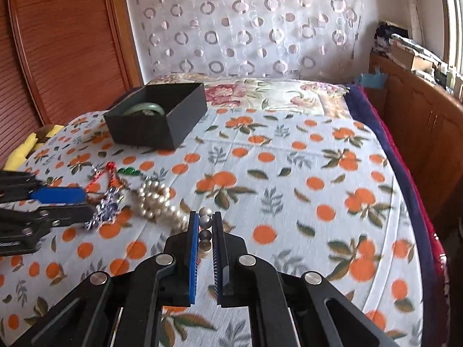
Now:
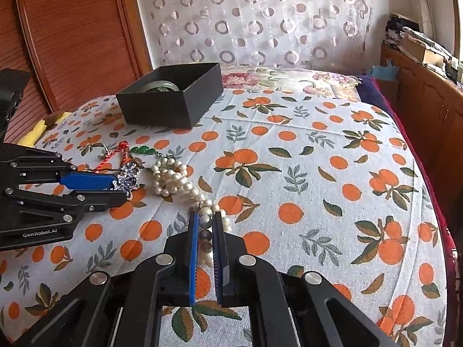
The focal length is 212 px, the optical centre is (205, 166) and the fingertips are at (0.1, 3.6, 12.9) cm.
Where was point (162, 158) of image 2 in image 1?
[147, 180]
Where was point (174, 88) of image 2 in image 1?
[159, 110]
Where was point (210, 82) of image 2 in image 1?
[194, 103]
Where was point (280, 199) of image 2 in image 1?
[255, 221]
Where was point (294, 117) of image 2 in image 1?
[274, 137]
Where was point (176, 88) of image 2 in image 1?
[160, 110]
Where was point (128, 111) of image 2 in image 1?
[115, 131]
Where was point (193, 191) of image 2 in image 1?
[175, 214]
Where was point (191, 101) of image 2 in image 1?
[174, 124]
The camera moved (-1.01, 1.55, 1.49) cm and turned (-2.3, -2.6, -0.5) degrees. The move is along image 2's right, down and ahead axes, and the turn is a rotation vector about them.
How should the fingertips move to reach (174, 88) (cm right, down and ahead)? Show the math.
In image 1: (159, 110)
Lens distortion: too large to triangulate
Depth by eye ≈ 29.0 cm
Right of the camera ≈ -4.4 cm
Down from the camera ≈ -11.3 cm
Offset = (right, down, depth) - fingertips = (-4.4, -11.3, 29.0) - (0.1, 3.6, 12.9) = (-4.5, -14.9, 16.1) cm
Between the fingers? no
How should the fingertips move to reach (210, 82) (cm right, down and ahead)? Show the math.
In image 1: (194, 103)
Lens distortion: too large to triangulate
Depth by eye ≈ 30.5 cm
Right of the camera ≈ 0.9 cm
Down from the camera ≈ -12.8 cm
Offset = (right, down, depth) - fingertips = (0.9, -12.8, 30.5) - (0.1, 3.6, 12.9) = (0.8, -16.4, 17.6) cm
Between the fingers? no
